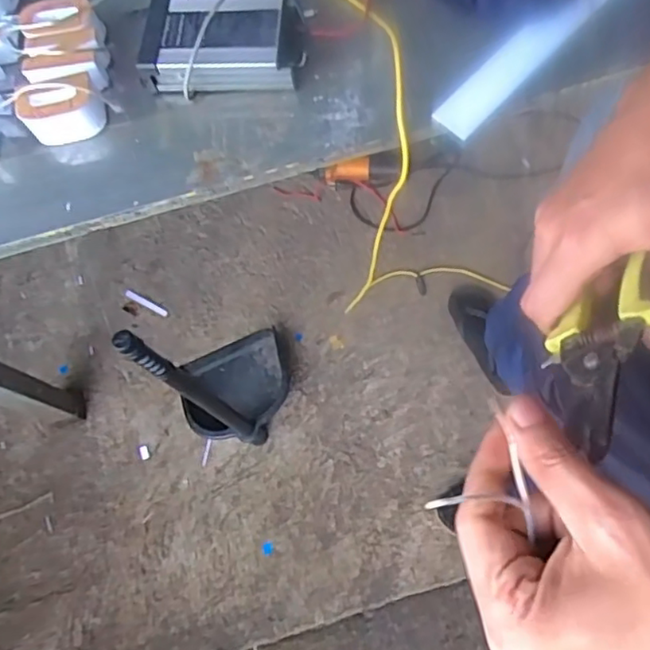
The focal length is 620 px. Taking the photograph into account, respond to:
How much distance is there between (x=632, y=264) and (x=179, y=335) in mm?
1293

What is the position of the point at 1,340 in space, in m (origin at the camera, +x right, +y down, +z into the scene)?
(-0.762, 0.030, 1.546)

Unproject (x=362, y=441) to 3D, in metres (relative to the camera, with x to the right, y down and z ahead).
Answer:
(0.084, 0.243, 1.344)

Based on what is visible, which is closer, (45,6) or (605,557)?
(605,557)

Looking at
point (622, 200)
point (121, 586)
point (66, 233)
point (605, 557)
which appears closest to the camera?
point (605, 557)

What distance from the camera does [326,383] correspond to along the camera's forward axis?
1391 mm

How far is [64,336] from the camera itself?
1.549 metres

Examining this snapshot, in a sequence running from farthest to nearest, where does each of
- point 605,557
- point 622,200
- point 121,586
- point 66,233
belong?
point 121,586, point 66,233, point 622,200, point 605,557

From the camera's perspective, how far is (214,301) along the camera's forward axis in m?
1.504

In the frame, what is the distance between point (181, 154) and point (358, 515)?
33.80 inches

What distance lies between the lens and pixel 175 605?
1.305 m

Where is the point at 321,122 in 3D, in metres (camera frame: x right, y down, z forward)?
(-0.004, -0.237, 0.700)

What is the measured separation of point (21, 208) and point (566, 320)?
643 millimetres

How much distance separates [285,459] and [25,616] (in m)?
0.595

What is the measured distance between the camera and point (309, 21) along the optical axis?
2.420ft

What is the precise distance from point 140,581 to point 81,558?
0.146 meters

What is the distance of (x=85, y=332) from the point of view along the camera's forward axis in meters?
1.547

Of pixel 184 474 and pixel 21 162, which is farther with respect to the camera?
pixel 184 474

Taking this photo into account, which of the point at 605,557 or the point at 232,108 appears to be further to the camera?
the point at 232,108

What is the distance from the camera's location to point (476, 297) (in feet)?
4.517

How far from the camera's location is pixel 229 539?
52.56 inches

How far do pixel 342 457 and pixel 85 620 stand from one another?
0.589 meters

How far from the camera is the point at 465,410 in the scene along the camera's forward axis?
1.307 meters
